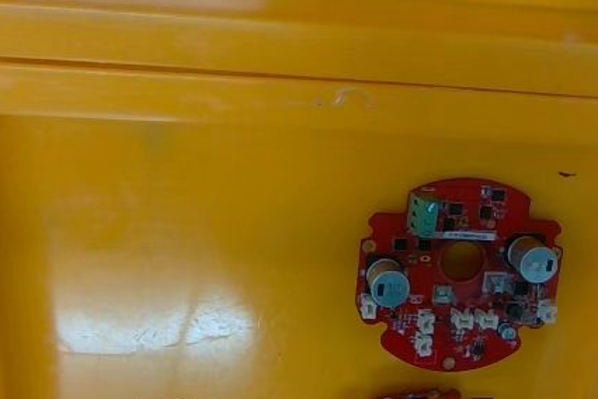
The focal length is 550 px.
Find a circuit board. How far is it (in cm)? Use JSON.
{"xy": [458, 273], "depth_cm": 25.0}
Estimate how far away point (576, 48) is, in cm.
15.5
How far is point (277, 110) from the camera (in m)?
0.158
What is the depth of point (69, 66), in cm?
15.2
